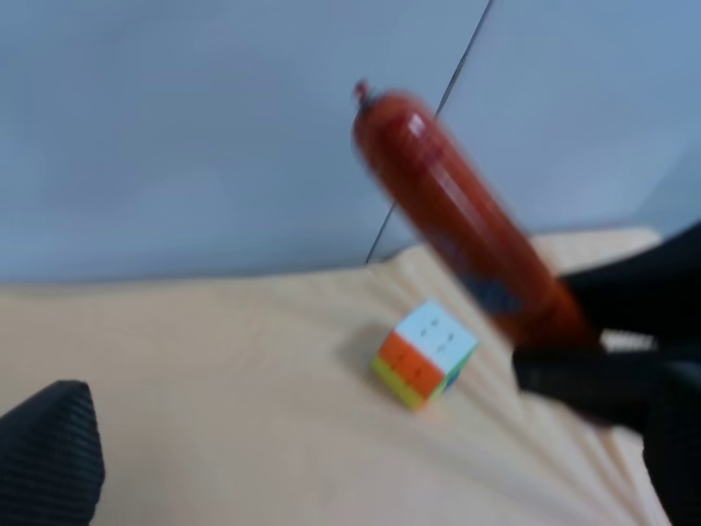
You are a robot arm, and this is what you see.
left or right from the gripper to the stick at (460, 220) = Right
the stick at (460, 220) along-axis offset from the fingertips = 0.103 metres
